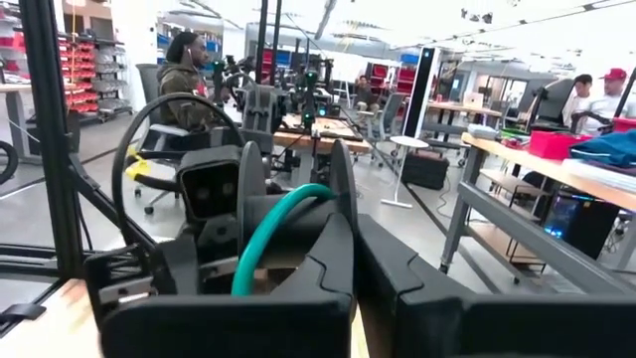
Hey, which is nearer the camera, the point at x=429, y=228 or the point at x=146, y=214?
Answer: the point at x=146, y=214
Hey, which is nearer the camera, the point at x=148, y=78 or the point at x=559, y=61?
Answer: the point at x=148, y=78
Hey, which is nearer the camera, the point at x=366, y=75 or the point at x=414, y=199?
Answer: the point at x=414, y=199
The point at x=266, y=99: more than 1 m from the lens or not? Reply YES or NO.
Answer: NO
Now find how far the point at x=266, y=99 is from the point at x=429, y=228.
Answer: roughly 2.88 m
